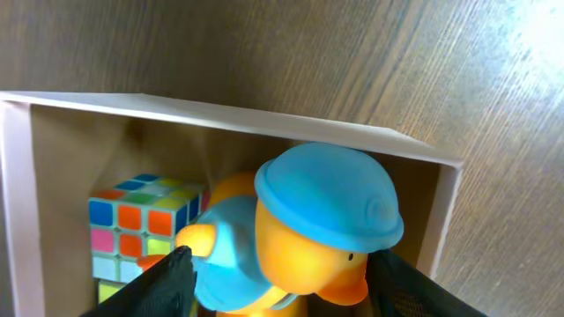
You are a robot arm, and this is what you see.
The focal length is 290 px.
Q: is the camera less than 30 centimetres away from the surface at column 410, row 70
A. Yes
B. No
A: A.
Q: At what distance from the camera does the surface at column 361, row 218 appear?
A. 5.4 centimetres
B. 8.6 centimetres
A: B.
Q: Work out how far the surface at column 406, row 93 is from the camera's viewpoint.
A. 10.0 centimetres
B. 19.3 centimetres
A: B.
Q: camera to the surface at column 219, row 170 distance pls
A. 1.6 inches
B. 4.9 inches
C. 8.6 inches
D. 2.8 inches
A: C.
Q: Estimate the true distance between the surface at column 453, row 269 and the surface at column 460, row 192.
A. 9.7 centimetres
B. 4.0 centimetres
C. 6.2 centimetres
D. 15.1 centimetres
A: C.
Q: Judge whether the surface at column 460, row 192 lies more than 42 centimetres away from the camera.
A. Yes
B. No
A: B.
